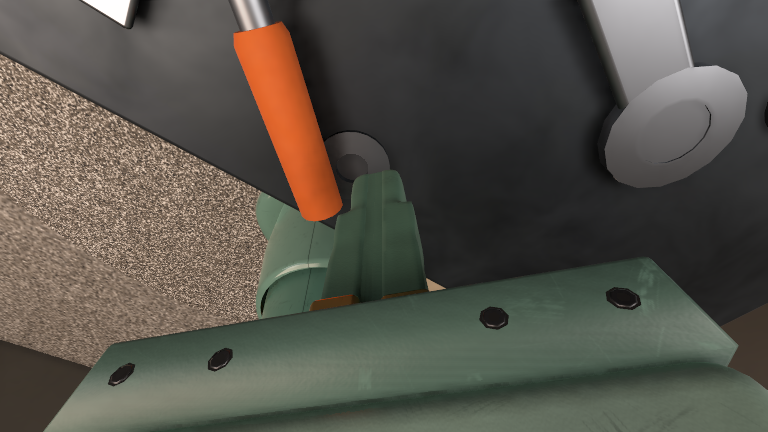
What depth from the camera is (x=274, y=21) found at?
153 mm

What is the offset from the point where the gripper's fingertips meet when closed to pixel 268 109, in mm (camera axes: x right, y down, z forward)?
(-54, -40, 11)

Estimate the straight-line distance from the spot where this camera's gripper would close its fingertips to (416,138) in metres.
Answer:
0.06

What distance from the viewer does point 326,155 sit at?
189 mm

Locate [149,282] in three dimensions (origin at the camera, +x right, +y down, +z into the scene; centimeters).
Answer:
(-97.9, 27.8, 142.5)

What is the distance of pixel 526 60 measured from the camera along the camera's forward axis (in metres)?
0.17

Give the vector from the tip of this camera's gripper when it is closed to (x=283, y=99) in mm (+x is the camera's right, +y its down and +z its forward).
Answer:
(-46, -44, 8)

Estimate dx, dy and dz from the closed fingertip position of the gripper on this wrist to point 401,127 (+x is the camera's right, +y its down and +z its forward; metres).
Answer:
(0.012, -0.040, 0.045)

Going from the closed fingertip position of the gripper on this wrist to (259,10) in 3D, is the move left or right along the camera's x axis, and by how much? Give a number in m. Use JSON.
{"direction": "left", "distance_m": 0.051}

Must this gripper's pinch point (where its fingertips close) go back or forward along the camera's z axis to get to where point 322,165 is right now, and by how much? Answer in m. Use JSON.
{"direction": "forward", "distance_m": 0.033}

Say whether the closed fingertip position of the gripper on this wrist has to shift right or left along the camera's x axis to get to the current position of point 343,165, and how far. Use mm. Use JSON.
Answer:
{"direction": "left", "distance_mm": 24}

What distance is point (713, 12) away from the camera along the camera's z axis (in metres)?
0.16

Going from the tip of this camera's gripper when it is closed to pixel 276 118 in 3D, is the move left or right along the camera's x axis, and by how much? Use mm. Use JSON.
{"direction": "left", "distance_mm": 50}

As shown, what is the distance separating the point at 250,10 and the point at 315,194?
0.09 m

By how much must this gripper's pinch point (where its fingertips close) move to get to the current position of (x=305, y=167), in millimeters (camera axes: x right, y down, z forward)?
(-40, -15, 28)

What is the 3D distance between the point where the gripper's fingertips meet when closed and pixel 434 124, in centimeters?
6.7

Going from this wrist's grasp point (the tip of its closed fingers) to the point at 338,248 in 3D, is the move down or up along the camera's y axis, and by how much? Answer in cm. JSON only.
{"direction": "down", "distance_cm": 2.1}

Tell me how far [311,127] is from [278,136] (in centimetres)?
1.7

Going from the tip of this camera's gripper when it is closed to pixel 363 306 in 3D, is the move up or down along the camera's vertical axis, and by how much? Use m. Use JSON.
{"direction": "down", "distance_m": 0.028}

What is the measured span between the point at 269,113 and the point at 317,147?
29 mm
